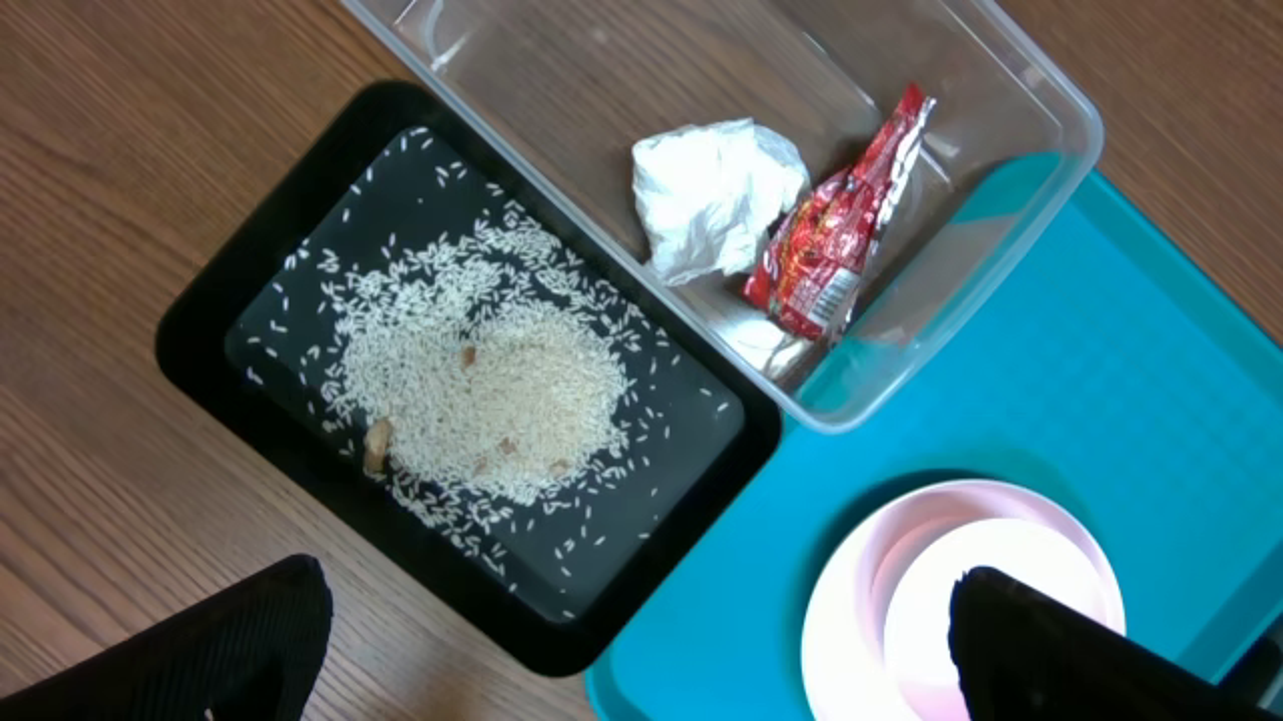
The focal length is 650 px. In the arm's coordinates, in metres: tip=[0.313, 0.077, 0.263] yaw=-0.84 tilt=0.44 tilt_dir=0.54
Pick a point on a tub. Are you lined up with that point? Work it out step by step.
Tub: pixel (1043, 101)
Where the gripper would land: (600, 411)
Error right in the image ≈ 0.186 m
Error up in the image ≈ 0.143 m
Image right, in the arm's axes = (cos(yaw), sin(yaw)) = (cos(-0.84), sin(-0.84)) = (0.667, -0.745)
Image up, in the arm's axes = (-sin(yaw), cos(yaw)) = (0.745, 0.667)
Move = error right × image right + error up × image up = 0.186 × (0.667, -0.745) + 0.143 × (0.745, 0.667) = (0.231, -0.043) m
Goal = tip + move = (0.313, 0.077) + (0.231, -0.043) = (0.544, 0.034) m
Length of the move = √(0.231² + (-0.043)²) = 0.235 m
Lined up (within 0.02 m)? 0.235 ≥ 0.02, so no
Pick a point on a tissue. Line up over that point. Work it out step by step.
Tissue: pixel (712, 185)
Where the gripper would land: (600, 411)
Error right in the image ≈ 0.052 m
Error up in the image ≈ 0.113 m
Image right, in the arm's axes = (cos(yaw), sin(yaw)) = (cos(-0.84), sin(-0.84)) = (0.667, -0.745)
Image up, in the arm's axes = (-sin(yaw), cos(yaw)) = (0.745, 0.667)
Move = error right × image right + error up × image up = 0.052 × (0.667, -0.745) + 0.113 × (0.745, 0.667) = (0.119, 0.037) m
Goal = tip + move = (0.313, 0.077) + (0.119, 0.037) = (0.432, 0.114) m
Length of the move = √(0.119² + 0.037²) = 0.125 m
Lined up before the move (within 0.02 m)? 0.125 ≥ 0.02, so no
